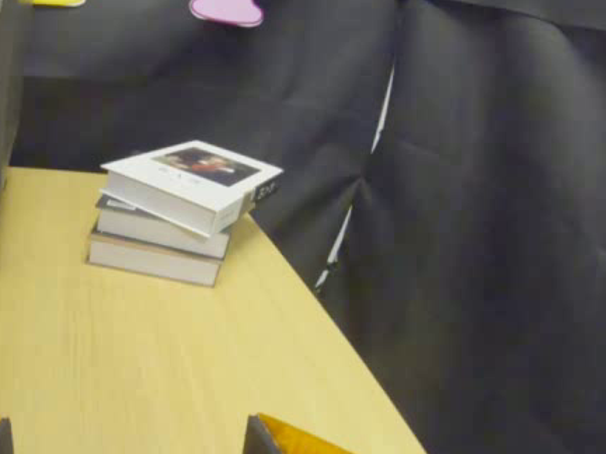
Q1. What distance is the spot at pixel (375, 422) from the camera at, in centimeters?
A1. about 41.0 centimeters

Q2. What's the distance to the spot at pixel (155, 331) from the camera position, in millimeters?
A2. about 420 millimeters

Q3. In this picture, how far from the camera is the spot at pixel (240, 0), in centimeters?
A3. about 78.2 centimeters

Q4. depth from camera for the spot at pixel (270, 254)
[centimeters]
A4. about 64.3 centimeters

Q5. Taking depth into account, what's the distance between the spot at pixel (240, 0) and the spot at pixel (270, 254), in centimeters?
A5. about 56.6 centimeters

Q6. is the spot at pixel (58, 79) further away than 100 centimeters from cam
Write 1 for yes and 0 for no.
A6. 0

